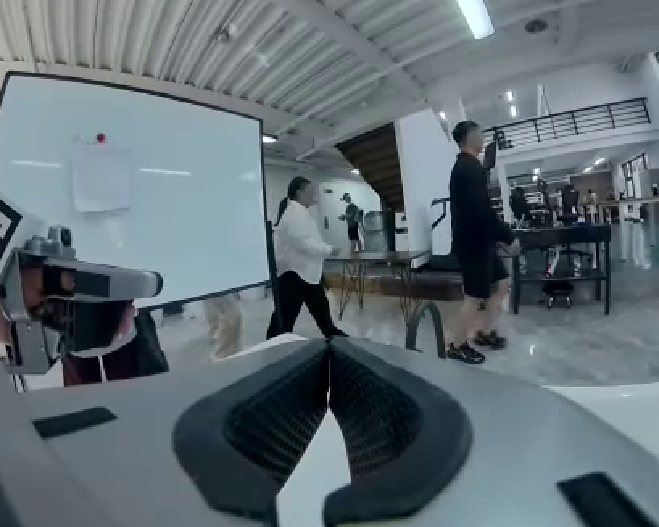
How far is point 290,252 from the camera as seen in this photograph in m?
1.840

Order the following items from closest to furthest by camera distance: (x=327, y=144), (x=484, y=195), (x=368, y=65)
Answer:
(x=484, y=195) < (x=368, y=65) < (x=327, y=144)

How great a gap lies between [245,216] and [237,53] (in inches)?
78.55

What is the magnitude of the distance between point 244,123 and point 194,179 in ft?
1.426

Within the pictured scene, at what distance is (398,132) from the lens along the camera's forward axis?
326.9 cm

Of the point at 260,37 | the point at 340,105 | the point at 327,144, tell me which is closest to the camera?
the point at 260,37

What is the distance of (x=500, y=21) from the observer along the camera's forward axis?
47.52 inches

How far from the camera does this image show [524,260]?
236.8cm

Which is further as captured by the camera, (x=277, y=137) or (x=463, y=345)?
(x=277, y=137)

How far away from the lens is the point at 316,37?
1.697 m

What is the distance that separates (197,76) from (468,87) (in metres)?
3.281

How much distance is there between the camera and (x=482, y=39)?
163.5cm

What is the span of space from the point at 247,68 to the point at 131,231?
2368 millimetres

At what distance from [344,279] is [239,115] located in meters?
3.378

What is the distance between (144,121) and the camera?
739mm

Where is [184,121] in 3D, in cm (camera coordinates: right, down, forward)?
(-65.9, -61.0, 87.1)

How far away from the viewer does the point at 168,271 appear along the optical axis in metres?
0.897

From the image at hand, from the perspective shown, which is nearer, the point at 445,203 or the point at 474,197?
the point at 474,197

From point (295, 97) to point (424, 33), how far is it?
1854 millimetres

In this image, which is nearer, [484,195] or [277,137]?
[484,195]

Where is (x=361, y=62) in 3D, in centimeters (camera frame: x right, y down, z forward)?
(37.0, -223.1, 212.9)

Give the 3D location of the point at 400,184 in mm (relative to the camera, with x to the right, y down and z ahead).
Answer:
(1518, -1646, 4842)

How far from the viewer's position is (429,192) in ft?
12.231
